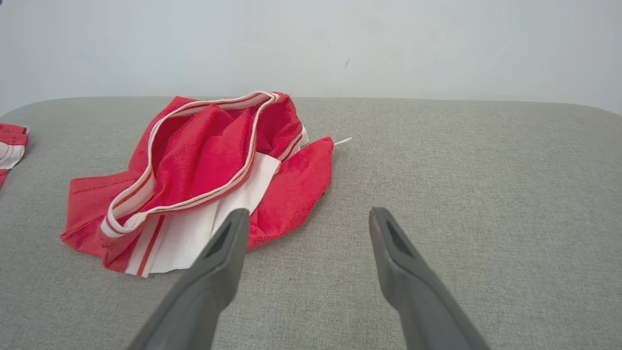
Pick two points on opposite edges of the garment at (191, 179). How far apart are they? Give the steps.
True size ~ 25.3 cm
Edges: (67, 216), (329, 139)
Size in pixels = sqrt((329 - 67)**2 + (216 - 139)**2) = 273 px
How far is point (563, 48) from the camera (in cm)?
49.9
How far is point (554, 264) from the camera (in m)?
0.230
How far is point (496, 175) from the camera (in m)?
0.300
